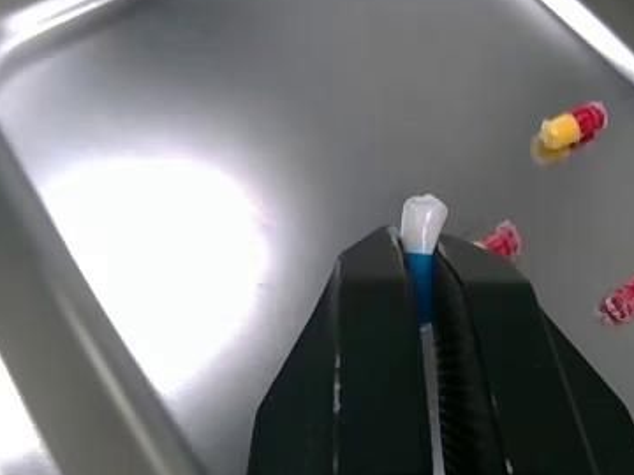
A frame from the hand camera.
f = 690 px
point column 199, row 248 camera depth ... 0.175 metres
far object point column 286, row 143 vs the blue-white capsule at pixel column 421, row 215 ... Point column 286, row 143
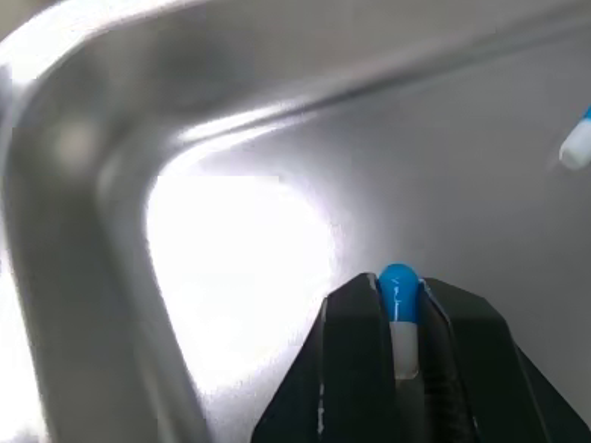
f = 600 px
the blue-white capsule at pixel column 399, row 289 camera depth ... 0.103 metres
far object point column 20, row 358 vs point column 311, row 217 ... Point column 311, row 217
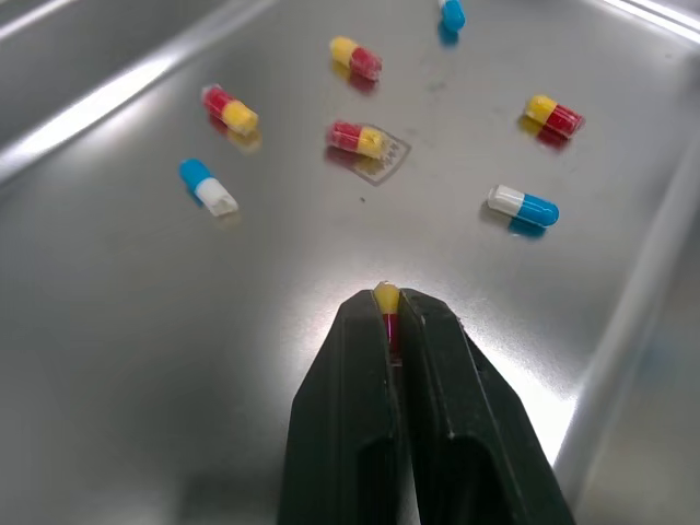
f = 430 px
point column 32, row 146 camera depth ... 0.128 metres
far object point column 592, row 77 vs point column 514, row 247 ... Point column 592, row 77
